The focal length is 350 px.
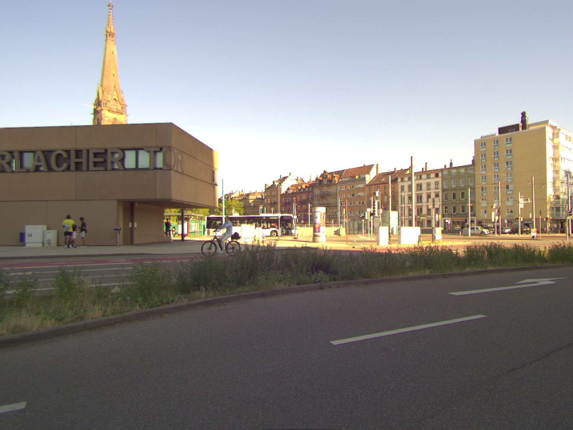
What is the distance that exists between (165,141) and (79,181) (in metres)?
6.22

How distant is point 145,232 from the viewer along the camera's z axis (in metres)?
26.4

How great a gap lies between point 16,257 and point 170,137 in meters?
10.6

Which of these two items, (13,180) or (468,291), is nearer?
(468,291)

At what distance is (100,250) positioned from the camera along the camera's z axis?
59.5ft

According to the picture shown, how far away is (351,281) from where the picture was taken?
323 inches

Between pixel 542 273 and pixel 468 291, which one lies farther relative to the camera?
pixel 542 273

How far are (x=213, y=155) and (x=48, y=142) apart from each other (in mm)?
11583

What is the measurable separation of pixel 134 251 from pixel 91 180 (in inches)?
304

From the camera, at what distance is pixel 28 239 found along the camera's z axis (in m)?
23.0

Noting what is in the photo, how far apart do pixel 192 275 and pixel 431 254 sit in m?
7.28

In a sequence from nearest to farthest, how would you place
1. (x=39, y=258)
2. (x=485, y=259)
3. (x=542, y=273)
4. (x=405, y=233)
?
(x=542, y=273) < (x=485, y=259) < (x=39, y=258) < (x=405, y=233)

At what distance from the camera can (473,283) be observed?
8.37m

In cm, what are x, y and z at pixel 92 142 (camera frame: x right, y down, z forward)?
(-1240, -444, 2325)

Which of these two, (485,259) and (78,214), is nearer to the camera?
(485,259)

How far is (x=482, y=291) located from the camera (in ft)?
23.9

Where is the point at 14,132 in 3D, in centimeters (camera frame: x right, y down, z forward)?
(-1780, -523, 2399)

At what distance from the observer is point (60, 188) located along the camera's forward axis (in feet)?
76.9

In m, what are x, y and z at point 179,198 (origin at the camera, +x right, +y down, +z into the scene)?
(-7.14, -1.06, 23.91)

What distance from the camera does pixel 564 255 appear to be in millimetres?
12320

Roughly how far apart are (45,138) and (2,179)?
3.83 meters

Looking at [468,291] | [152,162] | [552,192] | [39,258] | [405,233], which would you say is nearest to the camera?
[468,291]

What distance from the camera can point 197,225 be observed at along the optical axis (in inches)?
2163
